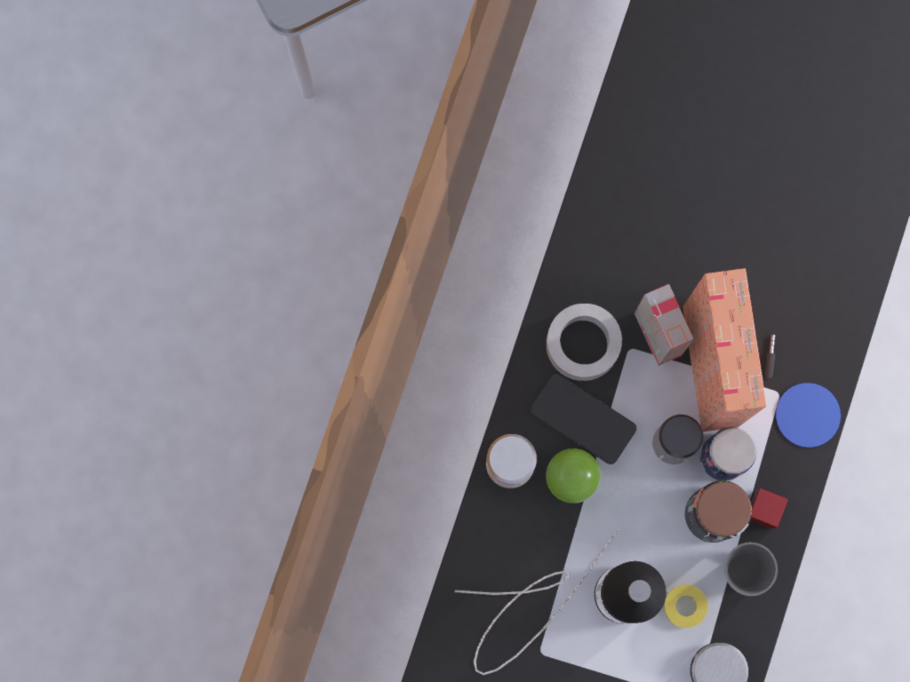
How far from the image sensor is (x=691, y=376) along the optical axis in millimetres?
3185

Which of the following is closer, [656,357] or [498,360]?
[656,357]

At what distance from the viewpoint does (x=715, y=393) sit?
295.5 cm

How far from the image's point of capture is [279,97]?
3.998m

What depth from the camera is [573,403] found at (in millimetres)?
3172

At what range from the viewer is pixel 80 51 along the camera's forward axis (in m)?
4.012

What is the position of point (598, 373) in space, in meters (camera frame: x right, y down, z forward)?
(0.219, 0.050, 3.138)

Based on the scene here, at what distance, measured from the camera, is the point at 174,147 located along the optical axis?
398.5cm

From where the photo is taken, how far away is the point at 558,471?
309.5 cm

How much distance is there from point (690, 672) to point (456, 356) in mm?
1010

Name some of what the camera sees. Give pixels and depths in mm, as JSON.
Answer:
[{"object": "block", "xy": [767, 508], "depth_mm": 3110}, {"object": "jar", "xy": [718, 511], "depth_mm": 3011}]

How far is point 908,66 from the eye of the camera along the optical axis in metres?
3.252

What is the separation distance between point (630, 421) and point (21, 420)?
132.5 cm

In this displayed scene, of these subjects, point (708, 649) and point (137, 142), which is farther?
point (137, 142)

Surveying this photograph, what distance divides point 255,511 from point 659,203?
3.622ft

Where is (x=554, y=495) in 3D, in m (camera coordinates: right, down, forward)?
(0.151, 0.235, 3.127)

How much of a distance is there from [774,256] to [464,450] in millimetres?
907

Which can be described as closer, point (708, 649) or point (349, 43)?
point (708, 649)
